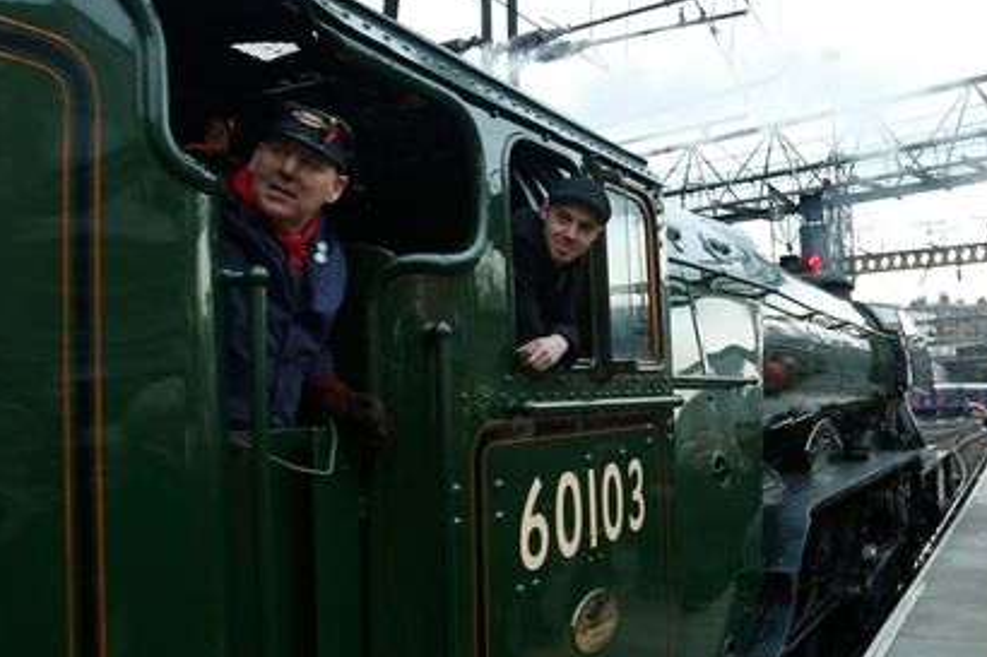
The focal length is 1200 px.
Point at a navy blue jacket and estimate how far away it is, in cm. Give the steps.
Pixel: (282, 314)
Edge pixels: (263, 225), (278, 424)
Size in pixels = √((278 − 263)² + (424 − 225)²) = 200 px
True size ≈ 48.0 cm
Distance from the camera = focal length × true size ÷ size in pixels = 1200 × 48.0 ÷ 200 = 288.0 cm
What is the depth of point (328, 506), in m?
2.958
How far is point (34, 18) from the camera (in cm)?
212.4
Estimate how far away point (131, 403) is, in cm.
220.3
